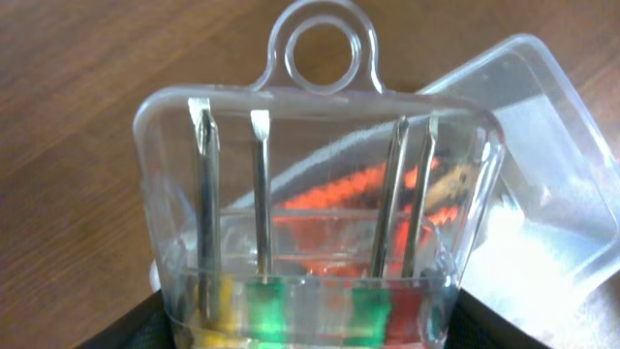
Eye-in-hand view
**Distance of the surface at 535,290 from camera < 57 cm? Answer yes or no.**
Yes.

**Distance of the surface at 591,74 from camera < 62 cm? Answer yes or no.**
Yes.

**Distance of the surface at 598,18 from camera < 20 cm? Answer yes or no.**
No.

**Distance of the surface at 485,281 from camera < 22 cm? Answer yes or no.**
No.

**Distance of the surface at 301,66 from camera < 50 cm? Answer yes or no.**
Yes.

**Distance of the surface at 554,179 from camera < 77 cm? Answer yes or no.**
Yes.

